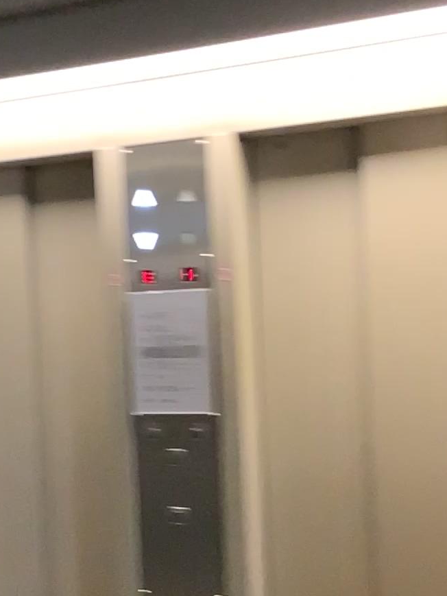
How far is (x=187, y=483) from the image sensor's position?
12.2 feet

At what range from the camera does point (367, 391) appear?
12.0ft

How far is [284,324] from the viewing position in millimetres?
3719

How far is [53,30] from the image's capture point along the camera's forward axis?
11.7 ft

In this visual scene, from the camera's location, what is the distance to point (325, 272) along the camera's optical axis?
3715mm

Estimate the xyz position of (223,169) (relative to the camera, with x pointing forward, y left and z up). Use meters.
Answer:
(3.70, 0.00, 0.43)

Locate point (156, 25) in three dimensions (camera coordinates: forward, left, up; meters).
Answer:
(3.46, 0.21, 0.85)

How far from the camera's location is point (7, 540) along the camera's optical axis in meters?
4.12

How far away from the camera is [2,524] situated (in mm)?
4133

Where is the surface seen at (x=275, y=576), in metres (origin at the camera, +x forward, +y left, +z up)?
(3.71, -0.17, -0.94)

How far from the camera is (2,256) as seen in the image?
4.16 meters

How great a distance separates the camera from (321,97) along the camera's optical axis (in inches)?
140
